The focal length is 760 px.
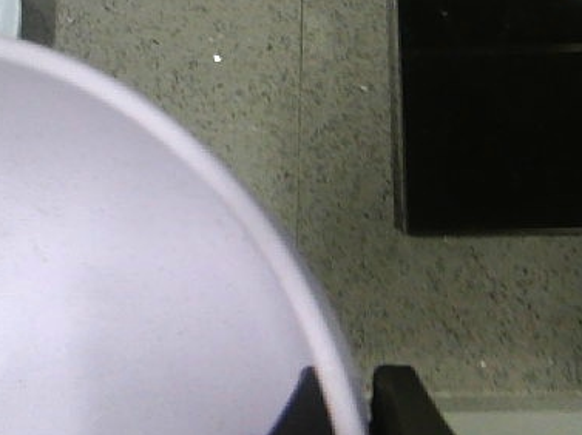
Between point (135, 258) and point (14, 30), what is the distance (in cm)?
35.2

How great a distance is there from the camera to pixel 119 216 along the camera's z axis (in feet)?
0.485

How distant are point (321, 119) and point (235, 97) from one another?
0.175 feet

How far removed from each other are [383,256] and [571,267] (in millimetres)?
97

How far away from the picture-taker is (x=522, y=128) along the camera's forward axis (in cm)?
42.0

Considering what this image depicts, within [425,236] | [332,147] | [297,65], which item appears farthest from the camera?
[297,65]

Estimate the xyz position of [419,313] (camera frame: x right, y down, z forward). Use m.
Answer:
(0.065, 0.049, 0.381)

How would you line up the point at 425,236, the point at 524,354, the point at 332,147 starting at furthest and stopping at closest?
the point at 332,147 → the point at 425,236 → the point at 524,354

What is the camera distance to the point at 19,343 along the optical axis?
16.2 centimetres

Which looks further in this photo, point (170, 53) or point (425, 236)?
point (170, 53)

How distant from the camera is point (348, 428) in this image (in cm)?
9.6

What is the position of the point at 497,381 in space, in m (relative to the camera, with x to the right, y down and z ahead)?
(0.101, 0.080, 0.364)

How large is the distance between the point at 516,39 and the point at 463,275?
0.156m

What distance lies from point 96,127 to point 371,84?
0.328 metres

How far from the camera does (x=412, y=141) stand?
1.389ft

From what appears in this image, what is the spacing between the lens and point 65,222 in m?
0.153

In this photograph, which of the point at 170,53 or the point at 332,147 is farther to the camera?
the point at 170,53

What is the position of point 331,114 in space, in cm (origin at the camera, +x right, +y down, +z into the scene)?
(2.3, -5.9, 44.0)

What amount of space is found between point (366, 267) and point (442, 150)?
0.266ft

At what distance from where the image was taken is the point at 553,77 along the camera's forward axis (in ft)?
1.421

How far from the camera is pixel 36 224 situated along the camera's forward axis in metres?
0.156

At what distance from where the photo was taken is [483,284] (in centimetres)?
38.4

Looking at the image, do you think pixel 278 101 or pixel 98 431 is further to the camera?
pixel 278 101
